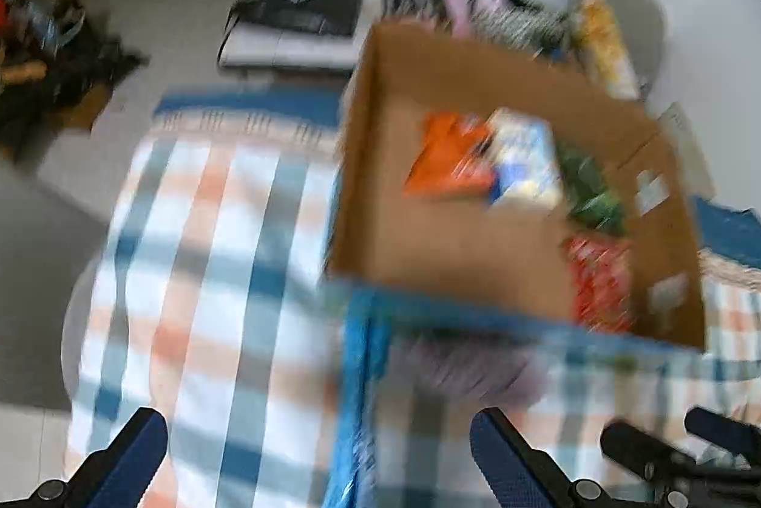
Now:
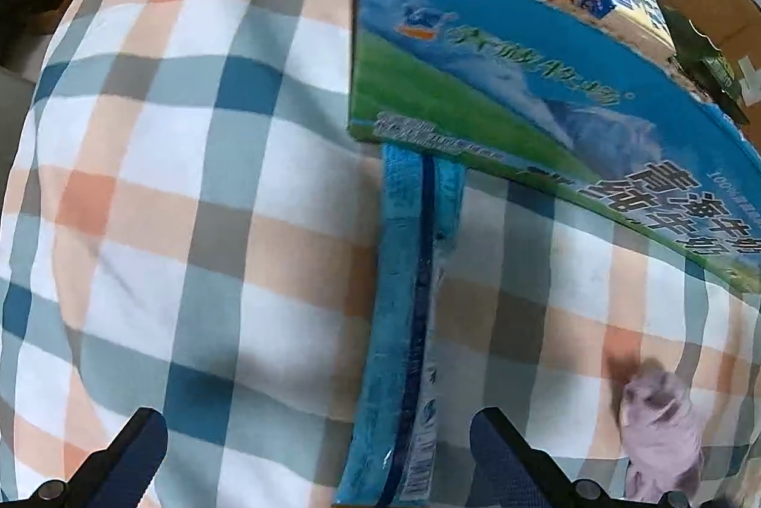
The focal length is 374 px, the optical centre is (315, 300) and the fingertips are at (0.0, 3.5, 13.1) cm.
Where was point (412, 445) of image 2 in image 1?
[361, 482]
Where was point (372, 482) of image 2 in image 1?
[340, 503]
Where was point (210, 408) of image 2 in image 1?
[248, 462]
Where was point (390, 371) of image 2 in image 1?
[349, 440]
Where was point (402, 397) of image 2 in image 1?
[355, 454]
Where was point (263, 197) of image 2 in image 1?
[279, 351]
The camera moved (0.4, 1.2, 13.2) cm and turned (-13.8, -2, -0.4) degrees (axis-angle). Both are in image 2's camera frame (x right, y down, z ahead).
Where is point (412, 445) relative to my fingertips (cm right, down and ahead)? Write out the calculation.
Match in image 1: (361, 482)
Lens distortion: too large to triangulate
Depth: about 13.9 cm
Right of the camera: about 3.9 cm
Down from the camera: about 5.8 cm
Offset = (right, down, depth) - fingertips = (3.9, 5.8, 13.9) - (0.0, 3.5, 13.1) = (3.9, 2.3, 0.8) cm
Would closing now pinch that exact spot? no
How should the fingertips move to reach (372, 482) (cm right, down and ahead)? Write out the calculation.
Match in image 1: (340, 503)
Lens distortion: too large to triangulate
Depth: about 13.9 cm
Right of the camera: about 2.3 cm
Down from the camera: about 7.4 cm
Offset = (right, down, depth) - fingertips = (2.3, 7.4, 13.9) - (0.0, 3.5, 13.1) = (2.3, 3.9, 0.8) cm
Would closing now pinch that exact spot? no
